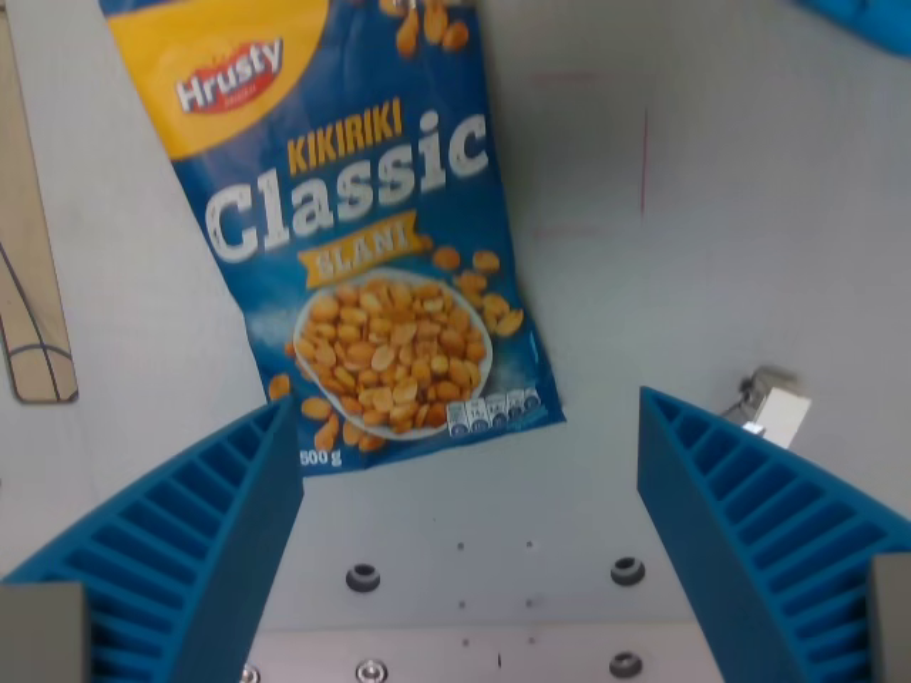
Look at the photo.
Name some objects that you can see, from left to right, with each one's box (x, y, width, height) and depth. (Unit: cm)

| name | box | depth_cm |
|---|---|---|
| wooden board | [0, 0, 77, 403] | 40.7 |
| blue peanut bag | [101, 0, 463, 475] | 34.2 |

